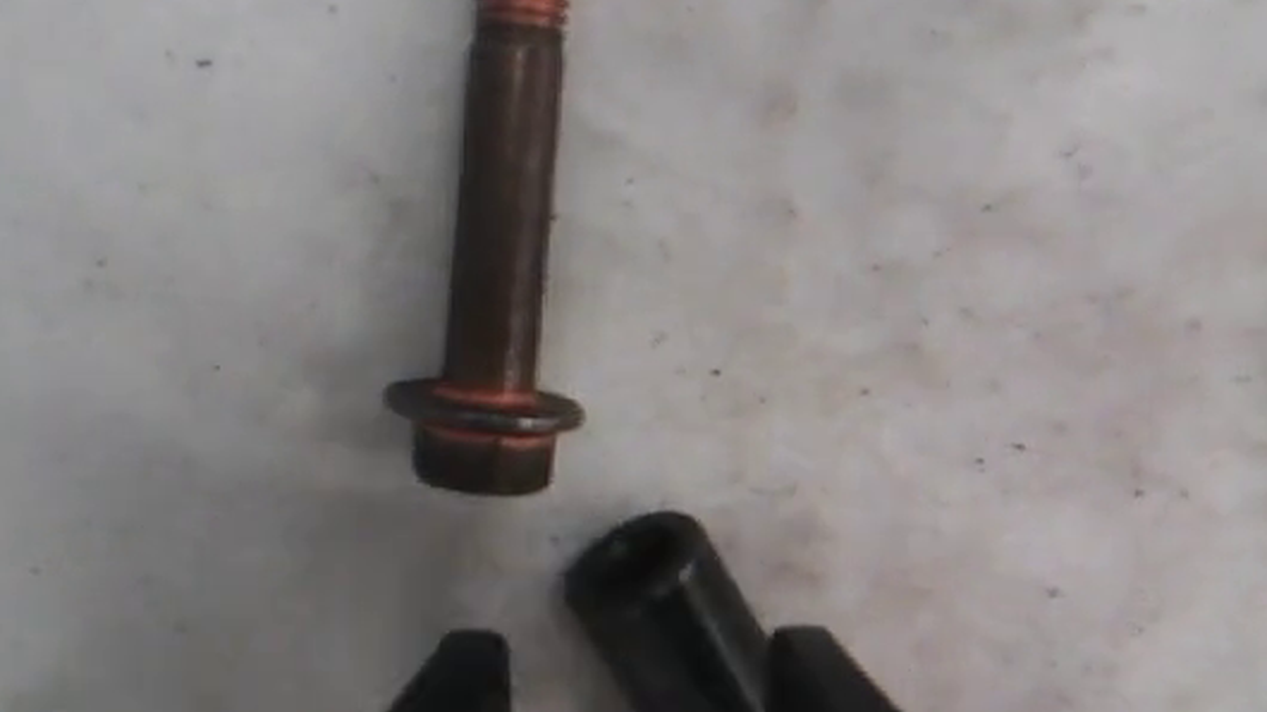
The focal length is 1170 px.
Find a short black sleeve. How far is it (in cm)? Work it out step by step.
Location: (677, 658)
Edges: (637, 709), (763, 630)
Size in the image = √((763 - 637)² + (709 - 630)²) = 149 px
Physical size ≈ 1.7 cm
Distance = focal length × physical size / size in the image = 1170 × 1.7 / 149 = 13.3 cm
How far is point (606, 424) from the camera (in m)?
0.13
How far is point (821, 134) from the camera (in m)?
0.13
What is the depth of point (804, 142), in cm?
13.0
